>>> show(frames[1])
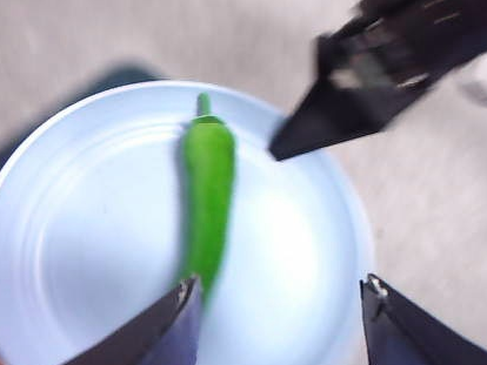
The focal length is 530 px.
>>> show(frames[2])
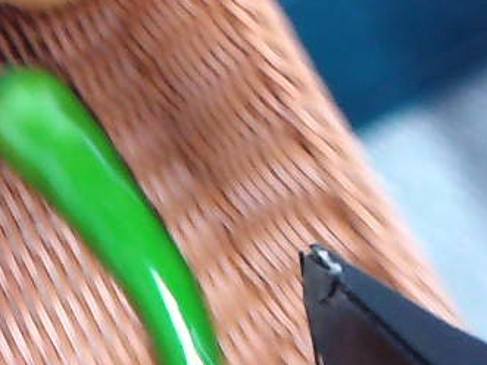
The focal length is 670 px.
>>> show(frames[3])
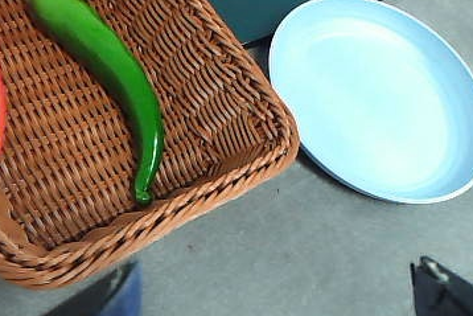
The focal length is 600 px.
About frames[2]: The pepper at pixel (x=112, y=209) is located 8.1 cm from the end effector's fingertips.
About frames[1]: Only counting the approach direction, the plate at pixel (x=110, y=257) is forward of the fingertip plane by 15.5 cm.
